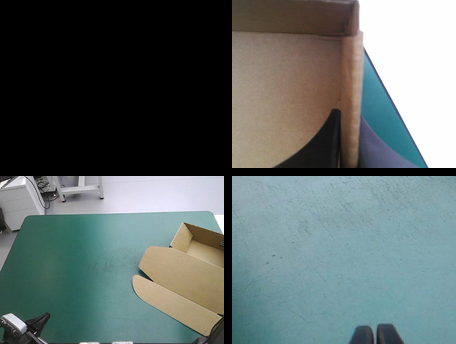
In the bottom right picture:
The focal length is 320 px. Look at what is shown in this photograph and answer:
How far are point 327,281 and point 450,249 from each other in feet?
0.527

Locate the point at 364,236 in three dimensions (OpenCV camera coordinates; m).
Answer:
(0.027, -0.032, 0.441)

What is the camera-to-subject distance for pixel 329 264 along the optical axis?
40.9 centimetres

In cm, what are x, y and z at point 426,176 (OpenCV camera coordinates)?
(13.5, -13.6, 52.7)

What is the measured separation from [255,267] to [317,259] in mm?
76

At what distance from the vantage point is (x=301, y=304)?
36.8 cm

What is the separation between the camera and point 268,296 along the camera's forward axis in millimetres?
380

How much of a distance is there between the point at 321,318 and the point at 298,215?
0.630 ft

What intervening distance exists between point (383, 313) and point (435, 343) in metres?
0.062

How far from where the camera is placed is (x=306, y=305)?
366mm

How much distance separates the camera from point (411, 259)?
0.400 metres

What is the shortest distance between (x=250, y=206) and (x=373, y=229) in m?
0.196

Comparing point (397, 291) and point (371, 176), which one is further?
point (371, 176)

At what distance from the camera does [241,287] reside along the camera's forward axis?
0.395m

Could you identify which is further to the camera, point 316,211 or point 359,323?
point 316,211

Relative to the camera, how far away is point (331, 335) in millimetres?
335

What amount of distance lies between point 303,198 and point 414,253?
0.208 m

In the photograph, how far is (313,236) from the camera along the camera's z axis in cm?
44.9

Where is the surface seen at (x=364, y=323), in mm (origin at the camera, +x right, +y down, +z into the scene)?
(21, 67, 340)

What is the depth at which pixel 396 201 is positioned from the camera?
489 millimetres

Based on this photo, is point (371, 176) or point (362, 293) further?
point (371, 176)
